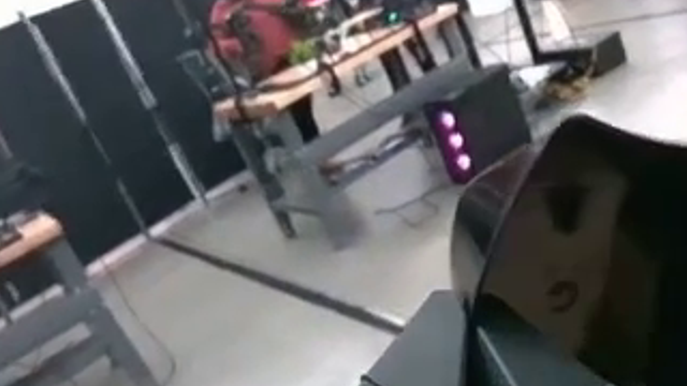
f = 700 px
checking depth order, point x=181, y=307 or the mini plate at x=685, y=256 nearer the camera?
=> The mini plate at x=685, y=256
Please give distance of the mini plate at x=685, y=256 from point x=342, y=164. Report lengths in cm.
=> Approx. 362 cm
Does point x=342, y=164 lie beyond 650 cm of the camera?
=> No
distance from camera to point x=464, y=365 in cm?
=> Approx. 8 cm
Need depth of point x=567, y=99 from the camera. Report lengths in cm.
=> Approx. 412 cm
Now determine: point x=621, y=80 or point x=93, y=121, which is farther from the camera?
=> Point x=93, y=121
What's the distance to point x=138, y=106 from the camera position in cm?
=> Approx. 482 cm
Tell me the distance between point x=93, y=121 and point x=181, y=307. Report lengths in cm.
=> Approx. 164 cm
